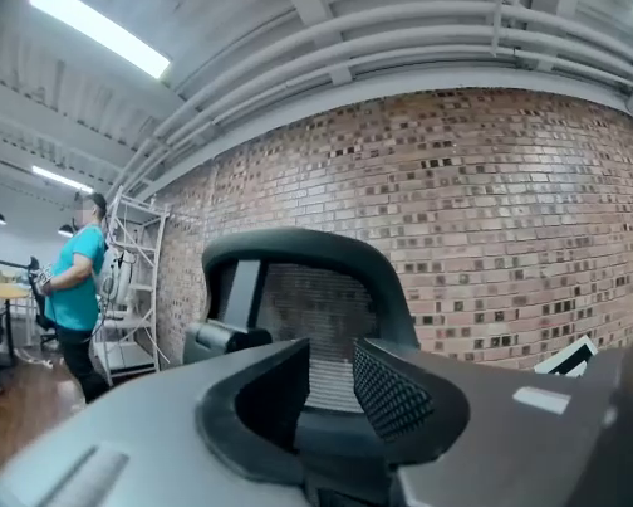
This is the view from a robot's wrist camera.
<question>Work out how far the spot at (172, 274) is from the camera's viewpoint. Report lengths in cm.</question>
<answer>172.7</answer>
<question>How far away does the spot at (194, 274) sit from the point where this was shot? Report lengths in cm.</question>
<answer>153.7</answer>
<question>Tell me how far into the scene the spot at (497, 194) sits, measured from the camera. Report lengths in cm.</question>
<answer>65.8</answer>
